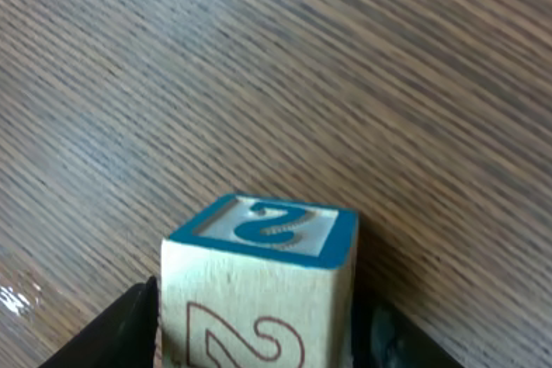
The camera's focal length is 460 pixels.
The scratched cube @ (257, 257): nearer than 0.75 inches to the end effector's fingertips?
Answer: no
